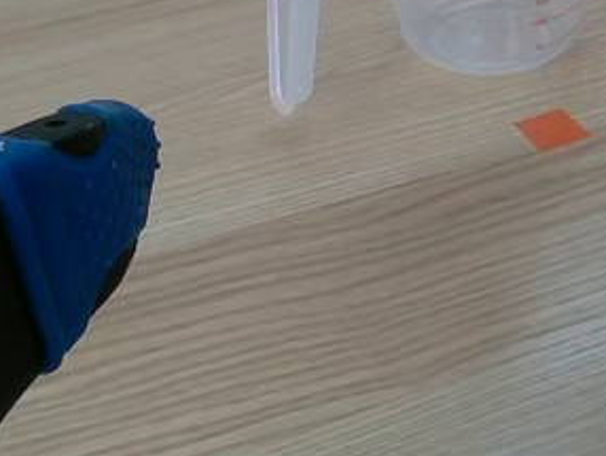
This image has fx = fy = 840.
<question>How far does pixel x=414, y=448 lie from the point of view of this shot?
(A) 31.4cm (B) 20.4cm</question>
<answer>(B)</answer>
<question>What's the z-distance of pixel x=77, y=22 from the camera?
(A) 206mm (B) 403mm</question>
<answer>(B)</answer>
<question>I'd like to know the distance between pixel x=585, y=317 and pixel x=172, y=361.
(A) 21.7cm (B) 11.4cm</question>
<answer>(B)</answer>
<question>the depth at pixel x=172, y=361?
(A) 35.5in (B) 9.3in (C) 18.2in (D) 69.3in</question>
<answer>(B)</answer>
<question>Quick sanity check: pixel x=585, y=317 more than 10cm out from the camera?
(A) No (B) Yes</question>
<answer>(B)</answer>
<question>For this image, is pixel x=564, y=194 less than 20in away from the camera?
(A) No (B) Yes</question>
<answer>(B)</answer>
